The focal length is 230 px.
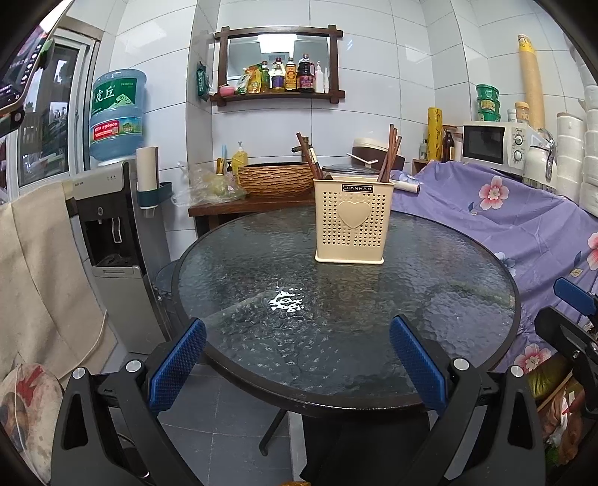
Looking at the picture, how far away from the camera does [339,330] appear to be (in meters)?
0.274

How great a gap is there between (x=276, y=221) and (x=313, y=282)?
1.190 feet

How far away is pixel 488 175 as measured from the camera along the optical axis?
0.723 meters

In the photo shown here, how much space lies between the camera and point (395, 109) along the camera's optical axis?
118.6 cm

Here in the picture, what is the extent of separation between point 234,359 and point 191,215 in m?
0.832

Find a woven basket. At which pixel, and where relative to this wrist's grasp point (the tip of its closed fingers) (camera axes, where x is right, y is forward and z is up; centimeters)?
(276, 179), offset (-9.2, 79.1, 33.4)

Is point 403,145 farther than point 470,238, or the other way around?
point 403,145

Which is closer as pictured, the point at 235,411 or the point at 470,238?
the point at 470,238

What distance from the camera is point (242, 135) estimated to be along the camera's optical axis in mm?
1201

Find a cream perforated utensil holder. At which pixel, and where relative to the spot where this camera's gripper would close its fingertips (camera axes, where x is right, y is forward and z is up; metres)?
(353,221), offset (0.096, 0.265, 0.088)

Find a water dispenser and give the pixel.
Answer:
[112, 209]

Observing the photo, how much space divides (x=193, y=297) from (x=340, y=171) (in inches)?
31.82

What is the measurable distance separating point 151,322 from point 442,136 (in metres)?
1.883

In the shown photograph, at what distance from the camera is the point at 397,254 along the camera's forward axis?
47.1 centimetres

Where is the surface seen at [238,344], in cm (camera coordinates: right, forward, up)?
(-7.2, 25.2, -11.1)

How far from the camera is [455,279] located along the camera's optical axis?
0.365 meters

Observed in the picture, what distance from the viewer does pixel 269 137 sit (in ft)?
4.010

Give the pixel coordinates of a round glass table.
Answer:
(262, 294)

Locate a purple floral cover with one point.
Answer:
(524, 216)

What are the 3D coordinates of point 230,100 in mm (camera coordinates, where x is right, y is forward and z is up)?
(-391, 1073, 871)

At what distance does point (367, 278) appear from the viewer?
384 mm

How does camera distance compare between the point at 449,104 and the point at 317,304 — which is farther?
the point at 449,104
